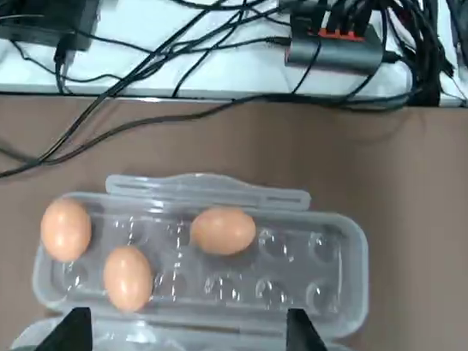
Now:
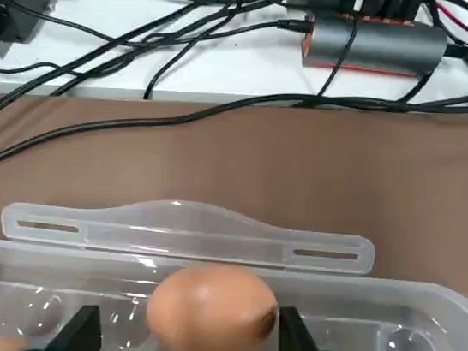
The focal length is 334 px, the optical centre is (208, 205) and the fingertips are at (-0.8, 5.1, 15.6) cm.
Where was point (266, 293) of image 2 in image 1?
[247, 223]
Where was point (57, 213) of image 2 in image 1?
[135, 179]
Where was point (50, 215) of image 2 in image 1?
[131, 180]
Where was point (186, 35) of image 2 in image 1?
[202, 44]
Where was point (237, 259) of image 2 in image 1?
[235, 202]
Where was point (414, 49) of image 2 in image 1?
[361, 58]
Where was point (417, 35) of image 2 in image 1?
[364, 48]
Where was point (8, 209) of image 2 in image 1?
[109, 178]
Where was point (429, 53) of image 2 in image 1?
[370, 62]
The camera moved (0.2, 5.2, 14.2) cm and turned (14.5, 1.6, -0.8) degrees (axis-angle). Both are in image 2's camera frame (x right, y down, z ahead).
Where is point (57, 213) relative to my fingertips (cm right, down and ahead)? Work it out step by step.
Match in image 1: (135, 179)
Lens distortion: small
Without the rotation = (135, 179) rotated by (-14.5, -1.6, 0.8) degrees = (124, 263)
Parallax in x = 124 - 57 = 67 px
Pixels from centre = 124 - 208 = -84 px
Depth = (focal length * move right - pixels from centre * move ahead) / parallax = (334 * 0.2 - (-84) * 14.2) / 67 = (66.8 - (-1192.8)) / 67 = 1259.6 / 67 = 18.8 cm
Right of the camera = (x - centre x) * depth / focal length = (57 - 208) * 18.8 / 334 = -8.5 cm
Down from the camera = (y - centre y) * depth / focal length = (213 - 205) * 18.8 / 334 = 0.5 cm
From the fingertips = (right, down, depth) - fingertips = (-8.5, 0.5, 18.8) - (-0.8, 5.1, 15.6) = (-7.7, -4.6, 3.2) cm
Would closing now pinch that exact spot? no
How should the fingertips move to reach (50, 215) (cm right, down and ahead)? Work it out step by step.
Match in image 1: (131, 180)
Lens distortion: small
Without the rotation = (131, 180) rotated by (-14.5, -1.6, 0.8) degrees = (120, 264)
Parallax in x = 120 - 50 = 70 px
Pixels from centre = 120 - 208 = -88 px
Depth = (focal length * move right - pixels from centre * move ahead) / parallax = (334 * 0.2 - (-88) * 14.2) / 70 = (66.8 - (-1249.6)) / 70 = 1316.4 / 70 = 18.8 cm
Right of the camera ≈ -9.1 cm
Down from the camera ≈ 0.5 cm
From the fingertips = (right, down, depth) - fingertips = (-9.1, 0.5, 18.8) - (-0.8, 5.1, 15.6) = (-8.3, -4.6, 3.2) cm
Would closing now pinch that exact spot? no
